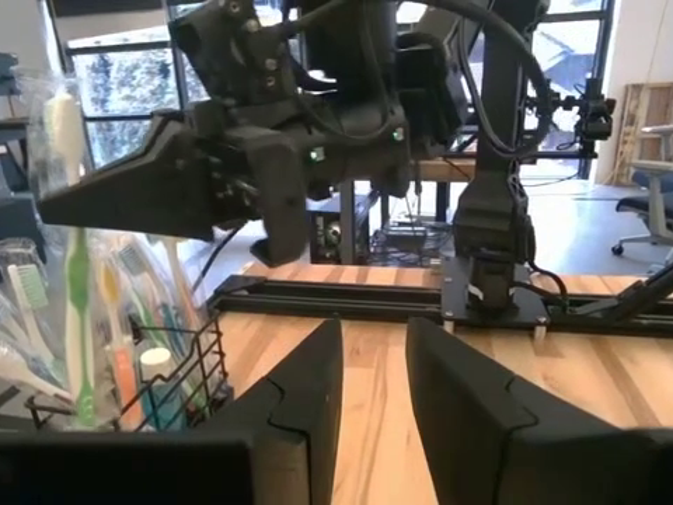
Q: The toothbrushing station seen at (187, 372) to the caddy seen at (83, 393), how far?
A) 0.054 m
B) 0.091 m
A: B)
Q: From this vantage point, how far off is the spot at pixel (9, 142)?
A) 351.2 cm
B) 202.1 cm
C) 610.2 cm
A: A)
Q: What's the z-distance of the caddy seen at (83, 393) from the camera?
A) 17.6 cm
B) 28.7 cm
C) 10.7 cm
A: B)
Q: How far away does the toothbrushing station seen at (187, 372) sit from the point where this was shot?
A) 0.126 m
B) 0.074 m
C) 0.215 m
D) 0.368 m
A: D)
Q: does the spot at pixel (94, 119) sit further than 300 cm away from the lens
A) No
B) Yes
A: B)
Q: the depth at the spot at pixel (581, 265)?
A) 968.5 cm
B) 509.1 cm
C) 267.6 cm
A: C)
